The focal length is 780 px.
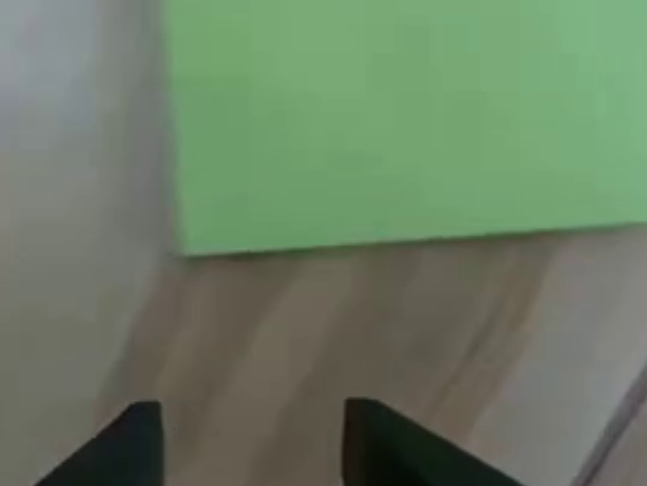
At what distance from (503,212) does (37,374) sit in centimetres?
8.9

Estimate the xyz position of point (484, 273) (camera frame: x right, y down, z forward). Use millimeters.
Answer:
(29, 6, 152)

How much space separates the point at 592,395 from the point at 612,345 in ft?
0.034

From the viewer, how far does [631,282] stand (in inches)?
6.20

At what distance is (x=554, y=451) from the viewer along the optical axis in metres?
0.158

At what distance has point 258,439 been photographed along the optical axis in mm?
146

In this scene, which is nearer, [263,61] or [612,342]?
[263,61]

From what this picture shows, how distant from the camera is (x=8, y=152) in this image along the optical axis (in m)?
0.132

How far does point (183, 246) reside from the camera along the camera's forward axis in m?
0.136

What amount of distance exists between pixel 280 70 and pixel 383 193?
0.027 meters

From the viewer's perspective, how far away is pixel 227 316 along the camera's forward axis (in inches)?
5.63

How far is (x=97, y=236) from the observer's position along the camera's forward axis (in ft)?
0.446

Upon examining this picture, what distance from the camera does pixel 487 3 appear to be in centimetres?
13.9

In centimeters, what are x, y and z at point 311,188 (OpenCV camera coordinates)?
(-0.3, -0.9, 13.7)

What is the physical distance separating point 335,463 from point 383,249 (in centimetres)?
4.2

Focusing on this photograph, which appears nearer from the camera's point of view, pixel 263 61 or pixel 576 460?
pixel 263 61

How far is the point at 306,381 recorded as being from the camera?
14.7 centimetres

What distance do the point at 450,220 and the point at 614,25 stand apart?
43 millimetres

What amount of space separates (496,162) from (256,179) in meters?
0.041

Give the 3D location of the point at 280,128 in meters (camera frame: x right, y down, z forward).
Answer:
(-0.008, -0.019, 0.134)

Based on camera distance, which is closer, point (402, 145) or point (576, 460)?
point (402, 145)
